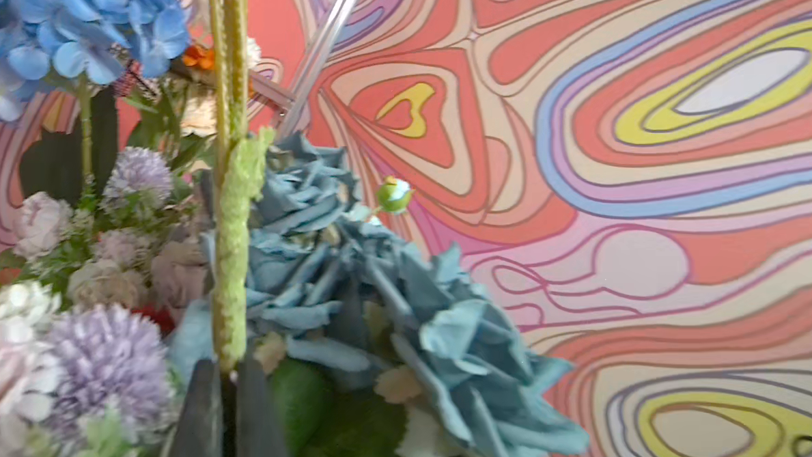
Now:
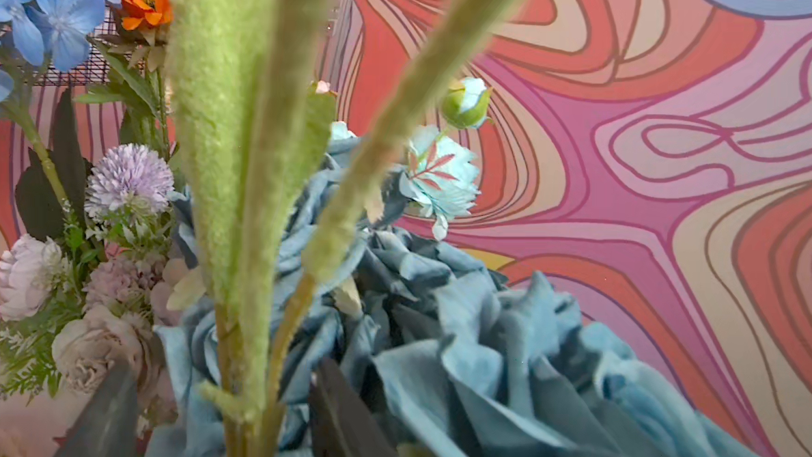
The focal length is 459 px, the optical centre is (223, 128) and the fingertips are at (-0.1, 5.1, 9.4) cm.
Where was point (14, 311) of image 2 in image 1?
[32, 247]
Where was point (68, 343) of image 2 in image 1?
[83, 279]
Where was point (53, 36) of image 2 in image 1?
[150, 52]
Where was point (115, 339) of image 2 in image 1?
[123, 284]
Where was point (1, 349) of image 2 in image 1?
[19, 272]
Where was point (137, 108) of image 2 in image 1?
[157, 123]
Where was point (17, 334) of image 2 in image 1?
[31, 265]
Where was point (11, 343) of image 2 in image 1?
[32, 269]
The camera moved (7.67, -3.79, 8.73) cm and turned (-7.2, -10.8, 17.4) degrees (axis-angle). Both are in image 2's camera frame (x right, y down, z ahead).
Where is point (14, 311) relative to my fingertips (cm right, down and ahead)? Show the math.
Same point in image 1: (32, 247)
Lens distortion: small
Without the rotation = (32, 247) rotated by (7.2, 10.8, -17.4) degrees = (162, 218)
Shift in x = 162 − 14 = 148 px
Pixels from centre = 162 − 223 = -61 px
Depth = (focal length × move right − pixels from centre × move ahead) / shift = (459 × 7.67 − (-61) × 8.73) / 148 = (3520.53 − (-532.53)) / 148 = 4053.06 / 148 = 27.4 cm
Right of the camera ≈ -12.5 cm
Down from the camera ≈ 10.2 cm
From the fingertips = (right, down, depth) − fingertips = (-12.5, 10.2, 27.4) − (-0.1, 5.1, 9.4) = (-12.4, 5.1, 18.0) cm
Would closing now pinch that exact spot? no
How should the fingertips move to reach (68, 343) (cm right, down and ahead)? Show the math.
Same point in image 1: (83, 279)
Lens distortion: small
Without the rotation = (83, 279) rotated by (7.2, 10.8, -17.4) degrees = (215, 234)
Shift in x = 215 − 68 = 147 px
Pixels from centre = 215 − 223 = -8 px
Depth = (focal length × move right − pixels from centre × move ahead) / shift = (459 × 7.67 − (-8) × 8.73) / 147 = (3520.53 − (-69.84)) / 147 = 3590.37 / 147 = 24.4 cm
Right of the camera ≈ -8.2 cm
Down from the camera ≈ 10.7 cm
From the fingertips = (right, down, depth) − fingertips = (-8.2, 10.7, 24.4) − (-0.1, 5.1, 9.4) = (-8.1, 5.6, 15.0) cm
Would closing now pinch that exact spot? no
